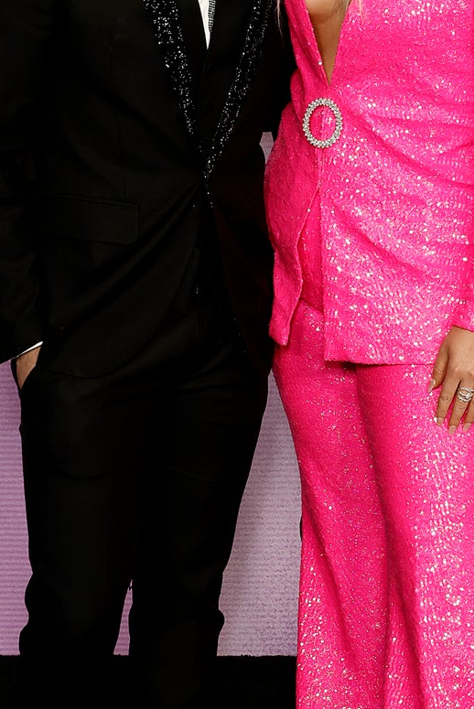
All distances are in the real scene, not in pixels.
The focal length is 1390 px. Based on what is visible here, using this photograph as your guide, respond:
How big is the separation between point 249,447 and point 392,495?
39 cm

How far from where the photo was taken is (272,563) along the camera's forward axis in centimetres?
327

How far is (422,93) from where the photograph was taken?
189 centimetres

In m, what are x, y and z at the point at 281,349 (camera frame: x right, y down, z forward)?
(0.07, -0.01, 2.12)

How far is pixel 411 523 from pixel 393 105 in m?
0.58

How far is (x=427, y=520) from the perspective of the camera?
1902 millimetres

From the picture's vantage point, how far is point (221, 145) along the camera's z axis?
2062mm

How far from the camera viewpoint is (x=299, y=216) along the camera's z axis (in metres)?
2.00

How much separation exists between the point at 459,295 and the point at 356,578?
481mm

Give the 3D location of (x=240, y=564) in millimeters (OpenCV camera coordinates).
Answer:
(8, 496, 3273)

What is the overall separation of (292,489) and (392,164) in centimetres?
145

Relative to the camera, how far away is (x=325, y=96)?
6.45 ft

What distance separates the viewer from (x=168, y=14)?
202cm

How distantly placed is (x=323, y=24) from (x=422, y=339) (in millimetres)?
478

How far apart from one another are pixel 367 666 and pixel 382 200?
0.73m

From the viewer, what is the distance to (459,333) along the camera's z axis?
1.87m

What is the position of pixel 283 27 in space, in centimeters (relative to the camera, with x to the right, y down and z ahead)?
(7, -51, 215)

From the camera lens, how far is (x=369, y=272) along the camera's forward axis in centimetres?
192
